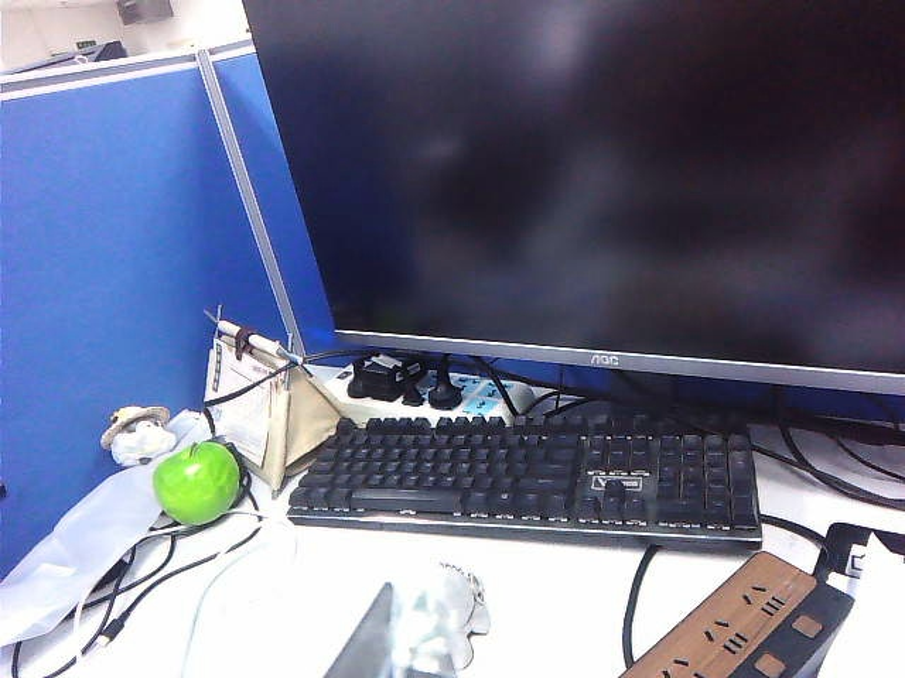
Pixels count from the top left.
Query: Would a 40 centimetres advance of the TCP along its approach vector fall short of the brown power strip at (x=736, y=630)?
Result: No
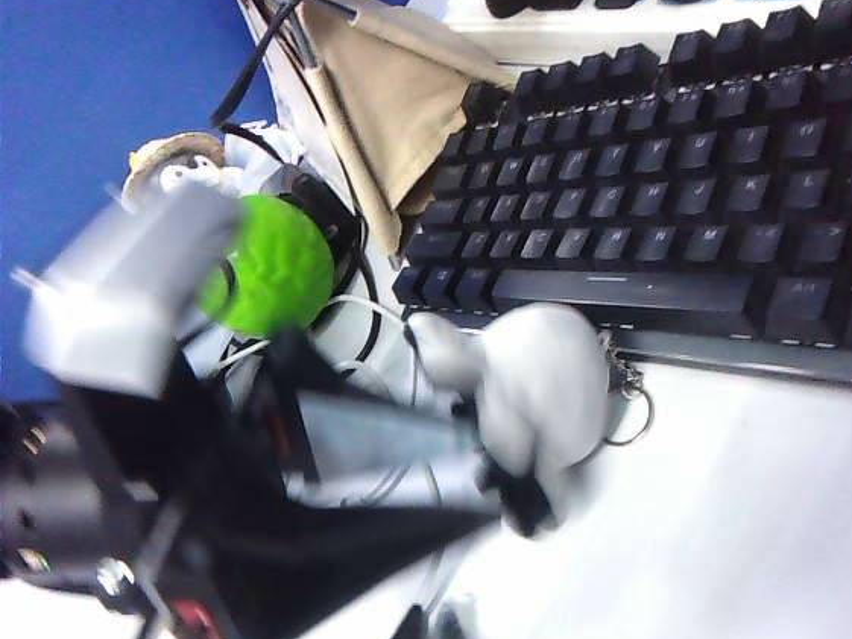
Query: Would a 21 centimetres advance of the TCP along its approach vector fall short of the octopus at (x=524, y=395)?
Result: No
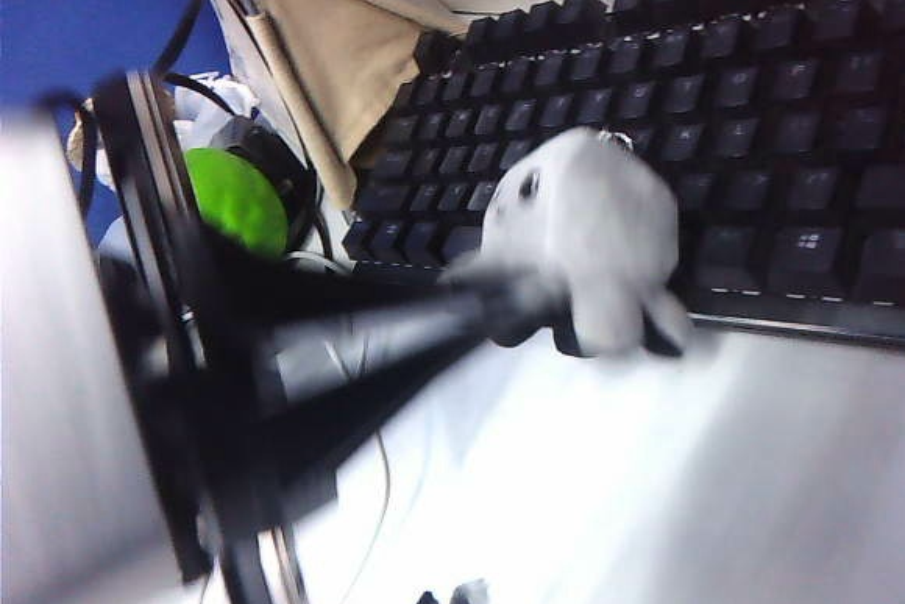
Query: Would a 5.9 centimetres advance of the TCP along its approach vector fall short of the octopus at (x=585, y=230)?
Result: Yes
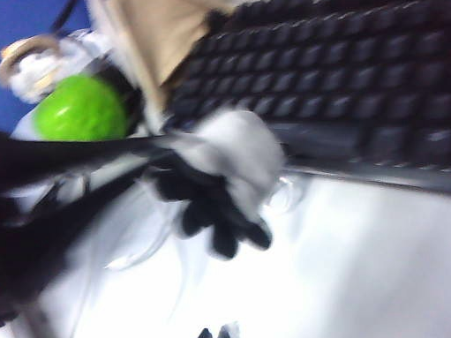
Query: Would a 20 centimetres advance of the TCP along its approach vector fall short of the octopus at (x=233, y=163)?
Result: No
